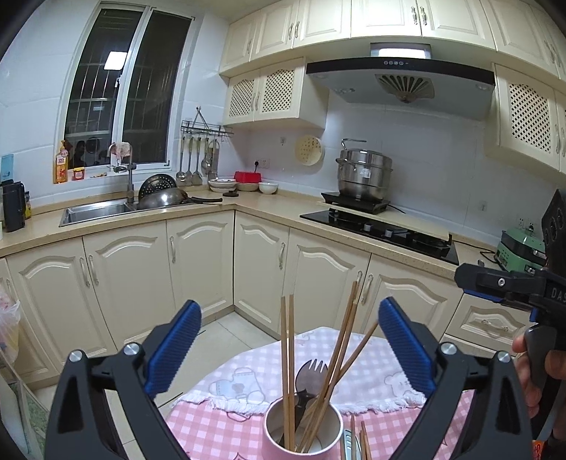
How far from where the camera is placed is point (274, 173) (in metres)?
1.82

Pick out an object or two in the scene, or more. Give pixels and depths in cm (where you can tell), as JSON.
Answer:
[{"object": "metal utensil", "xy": [348, 449]}, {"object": "white checked towel", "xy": [359, 381], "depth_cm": 31.6}, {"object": "pink cup", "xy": [301, 435]}, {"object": "pink checked tablecloth", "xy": [213, 430]}, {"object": "dark spork", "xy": [311, 374], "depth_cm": 20.1}]

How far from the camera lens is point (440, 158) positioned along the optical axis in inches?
40.43

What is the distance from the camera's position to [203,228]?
1173 mm

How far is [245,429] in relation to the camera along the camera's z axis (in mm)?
221

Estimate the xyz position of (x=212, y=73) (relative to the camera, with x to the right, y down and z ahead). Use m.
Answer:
(-0.566, -1.247, 1.431)

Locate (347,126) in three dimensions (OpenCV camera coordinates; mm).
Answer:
(422, -697, 1361)

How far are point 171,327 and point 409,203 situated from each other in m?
1.40

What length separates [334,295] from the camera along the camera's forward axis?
0.97 metres

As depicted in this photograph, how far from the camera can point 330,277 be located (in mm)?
972

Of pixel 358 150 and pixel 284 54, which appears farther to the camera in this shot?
pixel 284 54

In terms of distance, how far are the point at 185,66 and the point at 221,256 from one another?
1.47 m

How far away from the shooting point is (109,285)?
0.79 m

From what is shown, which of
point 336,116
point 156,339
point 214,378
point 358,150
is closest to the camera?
point 156,339

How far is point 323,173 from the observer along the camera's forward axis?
1544 millimetres

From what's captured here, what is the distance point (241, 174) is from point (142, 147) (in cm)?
82.6

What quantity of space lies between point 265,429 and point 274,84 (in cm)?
162.2

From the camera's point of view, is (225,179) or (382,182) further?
(225,179)
